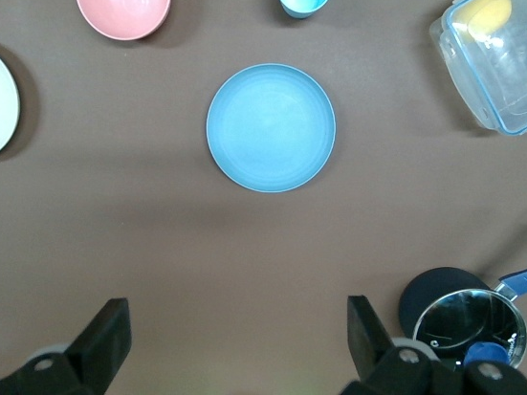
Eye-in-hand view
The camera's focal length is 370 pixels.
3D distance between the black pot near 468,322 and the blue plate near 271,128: 42 cm
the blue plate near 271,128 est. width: 20 cm
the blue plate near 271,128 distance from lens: 59 cm
